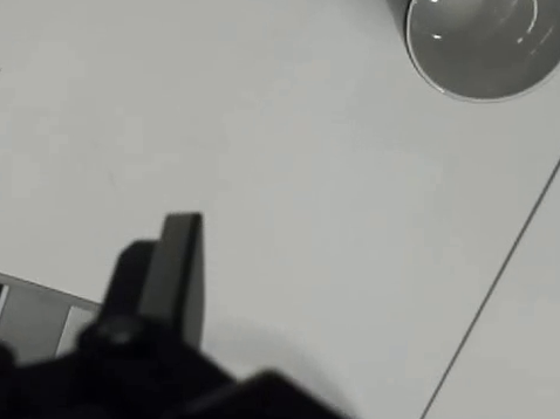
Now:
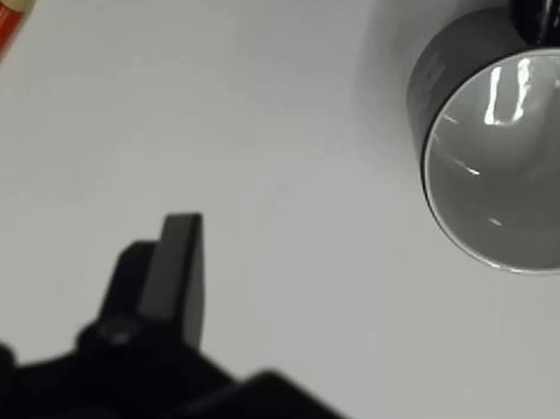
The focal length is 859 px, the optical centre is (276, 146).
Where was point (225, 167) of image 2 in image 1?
[235, 11]
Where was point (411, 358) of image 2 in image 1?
[361, 176]
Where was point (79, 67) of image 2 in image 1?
out of view
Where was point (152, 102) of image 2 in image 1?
out of view
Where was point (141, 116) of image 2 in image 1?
out of view
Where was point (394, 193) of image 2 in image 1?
[365, 44]
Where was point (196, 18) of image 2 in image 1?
out of view
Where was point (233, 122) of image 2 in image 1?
out of view
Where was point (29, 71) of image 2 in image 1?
out of view
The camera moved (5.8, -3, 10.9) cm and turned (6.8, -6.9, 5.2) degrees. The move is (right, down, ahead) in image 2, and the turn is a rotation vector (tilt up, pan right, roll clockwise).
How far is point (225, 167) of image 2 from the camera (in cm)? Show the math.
Same point in image 1: (235, 11)
Lens distortion: small
With the camera's turn undone = (235, 11) rotated by (-6.8, 6.9, -5.2) degrees = (331, 113)
Parallax in x = 331 - 225 = 106 px
Pixels from centre = 331 - 276 = 55 px
Depth = (focal length * move right - pixels from centre * move ahead) / parallax = (859 * 5.8 - 55 * 10.9) / 106 = (4982.2 - 599.5) / 106 = 4382.7 / 106 = 41.3 cm
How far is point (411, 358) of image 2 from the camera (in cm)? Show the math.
Same point in image 1: (361, 176)
Lens distortion: small
With the camera's turn undone = (361, 176) rotated by (-6.8, 6.9, -5.2) degrees = (476, 268)
Parallax in y = 268 - 358 = -90 px
Pixels from centre = 268 - 146 = 122 px
Depth = (focal length * move down - pixels from centre * move ahead) / parallax = (859 * (-3) - 122 * 10.9) / (-90) = (-2577 - 1329.8) / (-90) = -3906.8 / (-90) = 43.4 cm
